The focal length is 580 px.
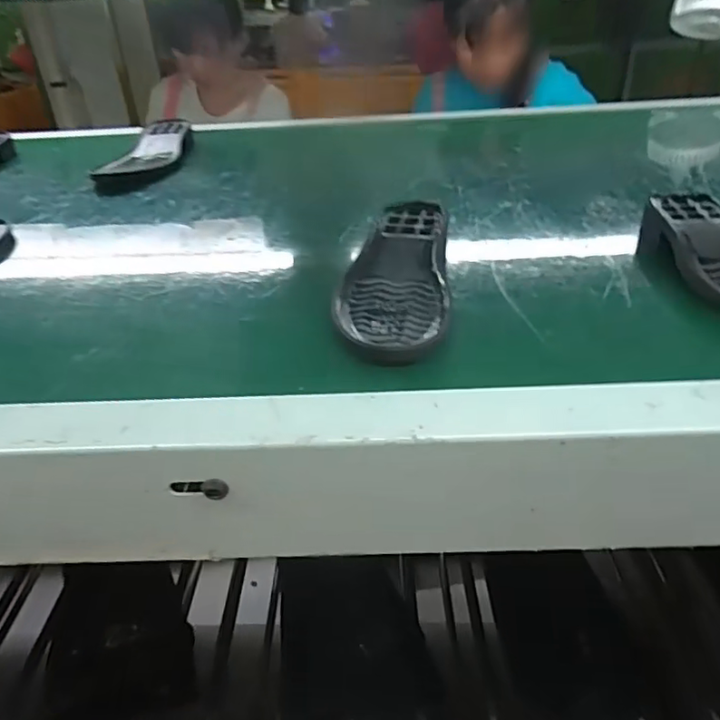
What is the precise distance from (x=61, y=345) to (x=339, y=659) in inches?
14.83

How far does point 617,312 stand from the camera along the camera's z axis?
0.38 meters

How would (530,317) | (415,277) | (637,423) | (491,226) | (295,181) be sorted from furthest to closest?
1. (295,181)
2. (491,226)
3. (415,277)
4. (530,317)
5. (637,423)

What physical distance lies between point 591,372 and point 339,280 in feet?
0.60

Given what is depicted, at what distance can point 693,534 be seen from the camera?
307mm

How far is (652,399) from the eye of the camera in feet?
0.93

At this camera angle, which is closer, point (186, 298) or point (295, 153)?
point (186, 298)

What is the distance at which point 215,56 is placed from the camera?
1.43 m

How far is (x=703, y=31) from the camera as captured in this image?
1.14m

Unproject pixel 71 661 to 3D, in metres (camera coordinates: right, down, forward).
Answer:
(-0.265, 0.277, 0.532)

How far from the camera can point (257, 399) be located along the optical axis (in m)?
0.30

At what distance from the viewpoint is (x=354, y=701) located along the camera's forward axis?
525 mm

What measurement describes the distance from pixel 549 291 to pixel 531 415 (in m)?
0.16

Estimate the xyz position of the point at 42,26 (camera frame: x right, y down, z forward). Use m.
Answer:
(-1.021, -1.070, 1.858)

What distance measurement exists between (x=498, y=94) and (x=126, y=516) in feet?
4.16

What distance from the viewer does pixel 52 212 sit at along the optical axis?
617 millimetres

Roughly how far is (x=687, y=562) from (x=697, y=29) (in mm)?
1075

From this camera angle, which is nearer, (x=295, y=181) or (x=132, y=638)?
(x=132, y=638)

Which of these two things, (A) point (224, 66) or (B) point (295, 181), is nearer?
(B) point (295, 181)

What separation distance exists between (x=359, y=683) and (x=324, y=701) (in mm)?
35

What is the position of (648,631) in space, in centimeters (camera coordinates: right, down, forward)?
(27.5, 25.8, 55.0)

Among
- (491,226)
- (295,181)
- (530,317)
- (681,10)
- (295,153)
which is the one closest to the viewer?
(530,317)

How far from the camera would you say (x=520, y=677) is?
530 millimetres
